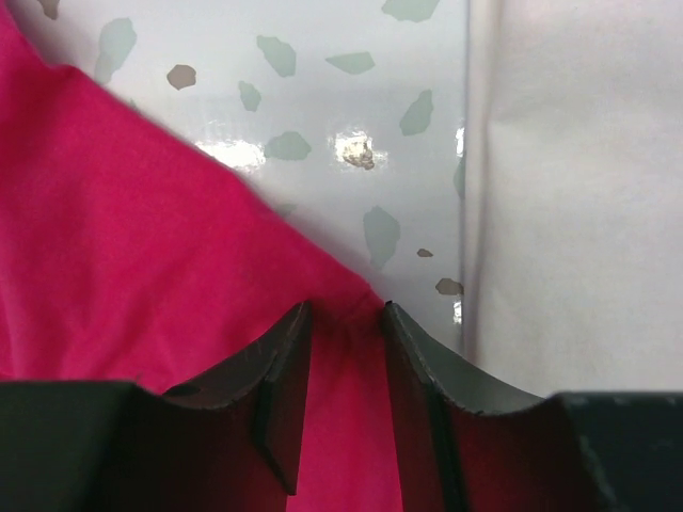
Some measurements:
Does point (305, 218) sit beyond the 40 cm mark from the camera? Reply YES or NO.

NO

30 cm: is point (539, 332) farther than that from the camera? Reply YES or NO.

NO

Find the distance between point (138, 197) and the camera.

around 14.9 cm

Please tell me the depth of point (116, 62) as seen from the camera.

around 14.1 cm

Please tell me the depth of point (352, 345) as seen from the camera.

around 15.4 cm

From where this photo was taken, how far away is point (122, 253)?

around 15.4 cm

